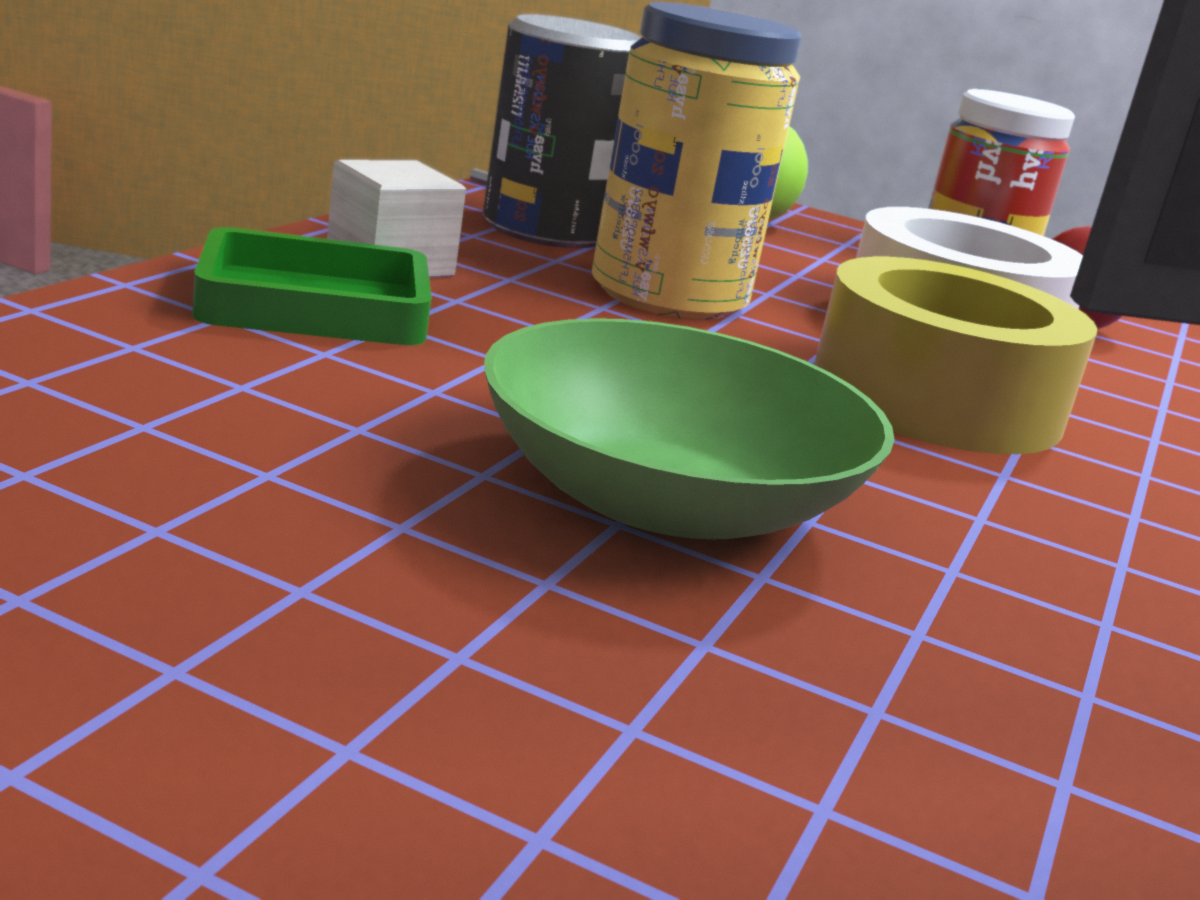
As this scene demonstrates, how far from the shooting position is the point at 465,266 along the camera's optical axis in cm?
67.7

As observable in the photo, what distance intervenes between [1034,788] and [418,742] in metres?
0.156

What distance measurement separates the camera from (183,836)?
0.283 metres

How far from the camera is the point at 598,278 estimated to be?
0.670 metres

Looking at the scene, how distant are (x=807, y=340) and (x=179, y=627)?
15.14 inches

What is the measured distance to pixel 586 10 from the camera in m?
3.073

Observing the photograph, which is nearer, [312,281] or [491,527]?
[491,527]

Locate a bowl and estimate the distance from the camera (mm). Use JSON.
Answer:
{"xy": [683, 425], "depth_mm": 511}

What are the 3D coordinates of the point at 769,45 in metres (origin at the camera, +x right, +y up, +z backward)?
(0.075, 0.179, -0.610)

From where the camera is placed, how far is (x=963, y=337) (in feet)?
1.781

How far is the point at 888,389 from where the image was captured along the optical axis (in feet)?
1.847

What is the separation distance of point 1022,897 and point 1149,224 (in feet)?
0.494

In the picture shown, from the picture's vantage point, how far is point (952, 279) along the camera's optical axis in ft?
2.062

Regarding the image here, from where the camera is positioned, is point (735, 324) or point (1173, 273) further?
point (735, 324)

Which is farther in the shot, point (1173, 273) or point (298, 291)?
point (298, 291)

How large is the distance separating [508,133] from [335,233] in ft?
0.400

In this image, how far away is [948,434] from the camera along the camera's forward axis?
559mm

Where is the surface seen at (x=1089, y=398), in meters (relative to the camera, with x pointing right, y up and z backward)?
(0.232, 0.024, -0.651)
